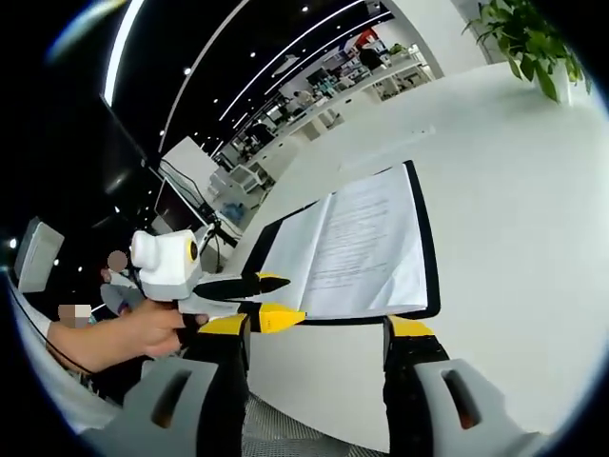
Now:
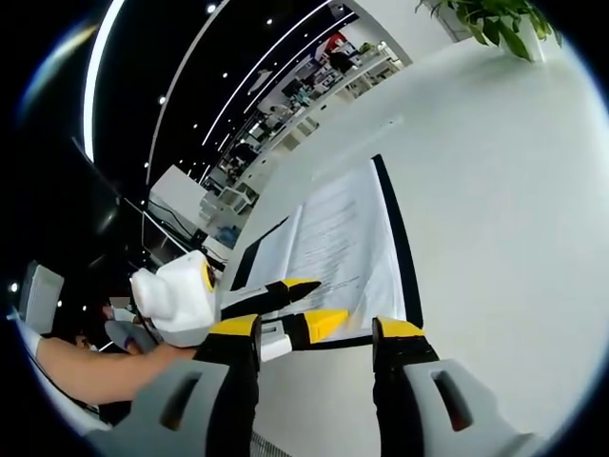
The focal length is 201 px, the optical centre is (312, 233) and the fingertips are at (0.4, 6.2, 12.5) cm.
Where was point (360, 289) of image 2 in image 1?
[386, 274]
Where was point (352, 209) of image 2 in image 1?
[384, 206]
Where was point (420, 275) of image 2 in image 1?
[441, 270]
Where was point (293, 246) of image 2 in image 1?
[322, 229]
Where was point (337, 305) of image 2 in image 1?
[364, 286]
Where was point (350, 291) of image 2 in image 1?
[377, 275]
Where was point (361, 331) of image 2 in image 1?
[385, 310]
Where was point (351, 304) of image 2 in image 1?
[377, 286]
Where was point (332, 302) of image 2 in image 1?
[359, 283]
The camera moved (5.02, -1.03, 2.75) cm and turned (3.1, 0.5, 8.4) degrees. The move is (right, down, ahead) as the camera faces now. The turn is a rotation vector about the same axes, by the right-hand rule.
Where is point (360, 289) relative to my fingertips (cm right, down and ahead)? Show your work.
Same point in image 1: (386, 274)
Lens distortion: too large to triangulate
Estimated depth ≈ 19.7 cm
Right of the camera ≈ 4.9 cm
Down from the camera ≈ 5.8 cm
From the fingertips = (right, down, depth) - fingertips = (4.9, 5.8, 19.7) - (0.4, 6.2, 12.5) = (4.5, -0.4, 7.2) cm
Would the fingertips close on that exact spot? no
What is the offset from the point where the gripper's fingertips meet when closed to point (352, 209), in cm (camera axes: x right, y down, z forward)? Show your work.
Same point in image 1: (384, 206)
Lens distortion: too large to triangulate
Estimated depth ≈ 29.8 cm
Right of the camera = (x - centre x) × depth / focal length = (352 - 312) × 29.8 / 201 = 5.9 cm
Down from the camera = (y - centre y) × depth / focal length = (209 - 233) × 29.8 / 201 = -3.6 cm
From the fingertips = (right, down, depth) - fingertips = (5.9, -3.6, 29.8) - (0.4, 6.2, 12.5) = (5.5, -9.8, 17.3) cm
Would the fingertips close on that exact spot? no
